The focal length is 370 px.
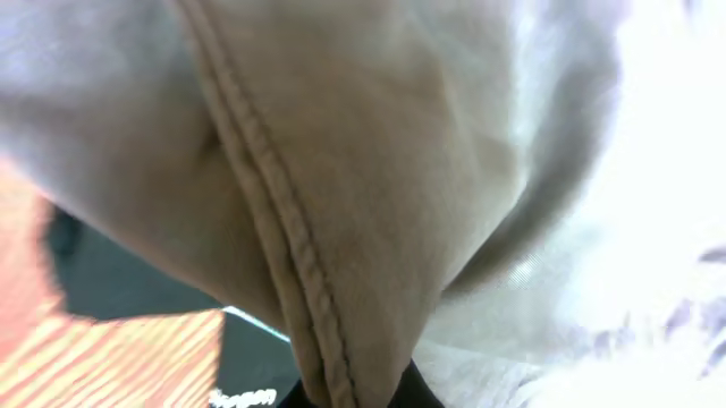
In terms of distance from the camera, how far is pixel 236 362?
0.685 ft

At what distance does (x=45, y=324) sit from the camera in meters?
0.184

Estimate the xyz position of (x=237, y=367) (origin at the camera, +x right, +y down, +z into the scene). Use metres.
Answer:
(-0.070, 0.095, 0.210)

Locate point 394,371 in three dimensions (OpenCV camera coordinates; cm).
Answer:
(0.6, 2.9, 6.4)

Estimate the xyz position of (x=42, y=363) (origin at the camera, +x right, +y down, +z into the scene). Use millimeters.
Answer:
(-167, 85, 192)

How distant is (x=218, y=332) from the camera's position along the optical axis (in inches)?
7.89

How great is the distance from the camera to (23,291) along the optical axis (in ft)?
0.577

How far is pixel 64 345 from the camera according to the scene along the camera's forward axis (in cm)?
19.0

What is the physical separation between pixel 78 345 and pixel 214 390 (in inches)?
2.98

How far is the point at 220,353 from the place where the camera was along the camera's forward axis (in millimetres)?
206

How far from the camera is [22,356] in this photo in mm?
189

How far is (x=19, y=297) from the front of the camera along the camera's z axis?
177 mm

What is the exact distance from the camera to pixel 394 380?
0.199ft
